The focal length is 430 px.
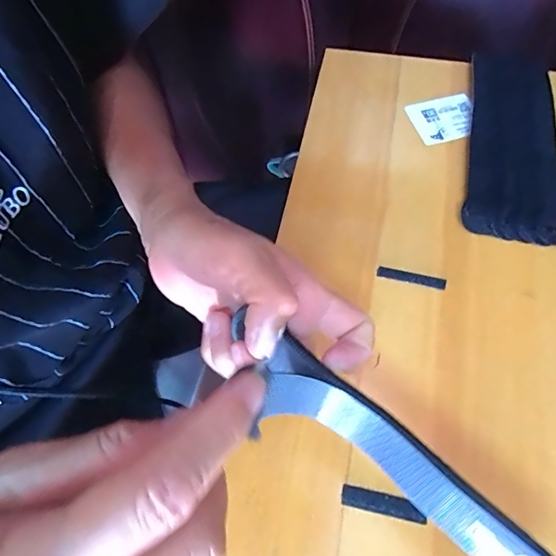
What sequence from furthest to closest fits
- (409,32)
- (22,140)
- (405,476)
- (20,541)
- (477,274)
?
(409,32) → (477,274) → (22,140) → (405,476) → (20,541)

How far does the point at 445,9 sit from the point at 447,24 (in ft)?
0.055

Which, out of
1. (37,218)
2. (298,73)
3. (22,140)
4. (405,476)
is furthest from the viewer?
(298,73)

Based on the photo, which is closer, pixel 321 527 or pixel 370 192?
pixel 321 527

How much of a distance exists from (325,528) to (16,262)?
235 millimetres

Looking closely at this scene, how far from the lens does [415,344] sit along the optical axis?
11.24 inches

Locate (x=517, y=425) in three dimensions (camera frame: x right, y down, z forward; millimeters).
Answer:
(146, 90, 262)

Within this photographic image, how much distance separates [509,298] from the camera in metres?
0.295

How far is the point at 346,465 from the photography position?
25.0cm

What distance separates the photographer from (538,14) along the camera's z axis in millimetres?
479

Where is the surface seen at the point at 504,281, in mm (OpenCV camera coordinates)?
(159, 2, 301)

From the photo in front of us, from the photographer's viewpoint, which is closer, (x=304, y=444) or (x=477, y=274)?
(x=304, y=444)

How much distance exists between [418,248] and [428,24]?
386 mm

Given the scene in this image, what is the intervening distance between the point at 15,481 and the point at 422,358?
23.0 centimetres

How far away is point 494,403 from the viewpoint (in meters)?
0.269

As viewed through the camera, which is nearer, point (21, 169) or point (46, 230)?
point (21, 169)

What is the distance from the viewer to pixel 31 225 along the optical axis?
0.264m

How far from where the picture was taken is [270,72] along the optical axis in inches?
25.94

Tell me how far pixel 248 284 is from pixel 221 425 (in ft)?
0.228

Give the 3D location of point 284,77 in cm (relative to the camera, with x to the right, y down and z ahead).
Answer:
(1.0, -30.5, 65.6)

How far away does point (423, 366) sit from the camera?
11.00 inches

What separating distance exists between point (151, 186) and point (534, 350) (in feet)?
0.858

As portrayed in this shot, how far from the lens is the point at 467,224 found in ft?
1.057
